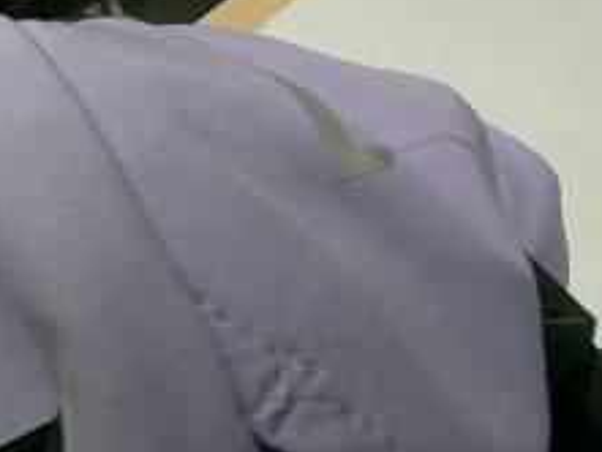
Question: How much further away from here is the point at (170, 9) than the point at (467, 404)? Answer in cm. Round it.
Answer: 178 cm

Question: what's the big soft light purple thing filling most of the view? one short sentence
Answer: It's a piece of fabric, likely a garment, with visible stitching.

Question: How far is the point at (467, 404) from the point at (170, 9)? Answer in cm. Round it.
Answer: 195 cm

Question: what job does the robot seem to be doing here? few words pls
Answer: handling a garment

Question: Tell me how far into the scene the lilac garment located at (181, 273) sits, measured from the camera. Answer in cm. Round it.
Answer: 6 cm

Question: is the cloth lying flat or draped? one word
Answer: Draped

